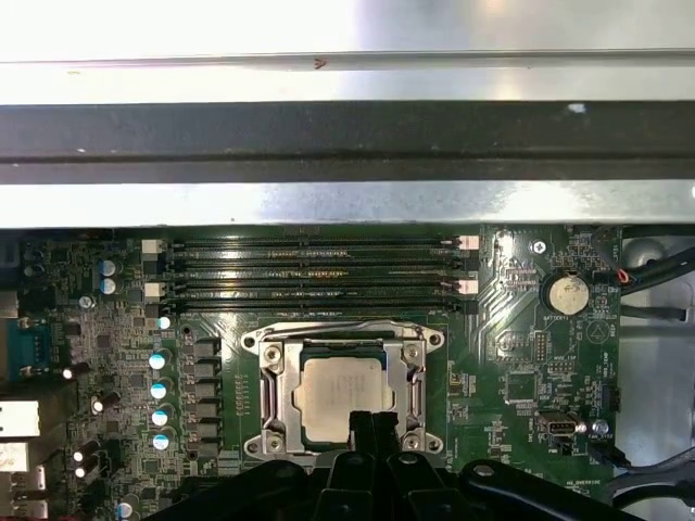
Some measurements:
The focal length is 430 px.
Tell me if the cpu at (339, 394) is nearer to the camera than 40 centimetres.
yes

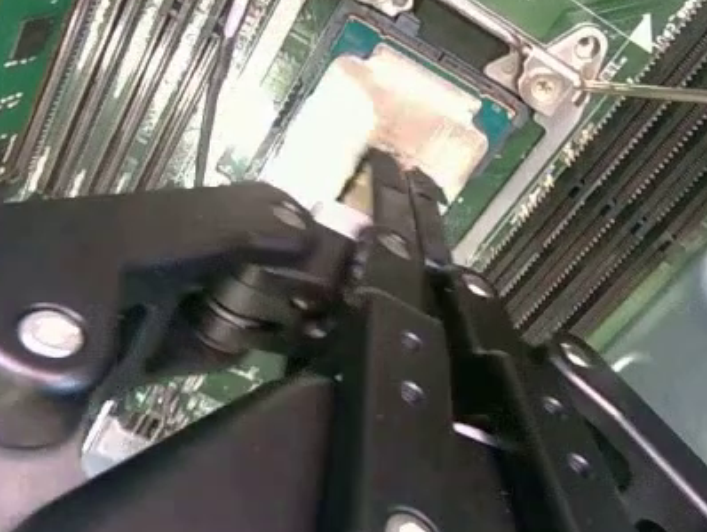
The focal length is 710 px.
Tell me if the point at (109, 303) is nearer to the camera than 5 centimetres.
no

